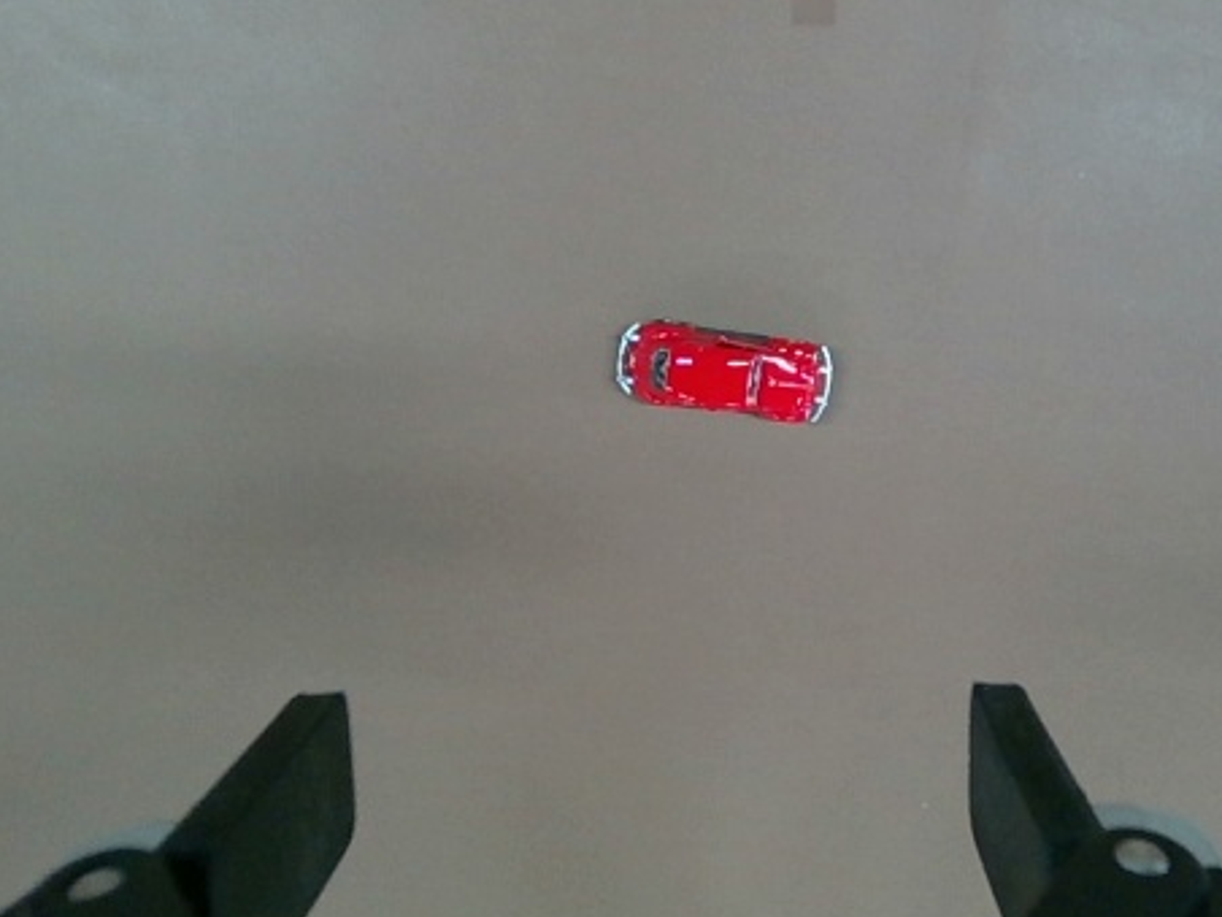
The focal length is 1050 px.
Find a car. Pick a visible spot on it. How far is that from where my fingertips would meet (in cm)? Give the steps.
Where the fingertips would meet: pixel (667, 708), depth ≈ 16.4 cm
Car: pixel (674, 366), depth ≈ 56.4 cm
Ahead = object depth - fingertip depth = 56.4 - 16.4 = 40.0 cm
Right of the fingertips ≈ -2.1 cm
Down from the fingertips ≈ -3.3 cm
Total distance = √(ahead² + right² + down²) = √(40.0² + (-2.1)² + (-3.3)²) = 40.2 cm
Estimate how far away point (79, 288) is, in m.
0.590
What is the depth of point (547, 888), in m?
0.635
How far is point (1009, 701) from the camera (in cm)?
14.0
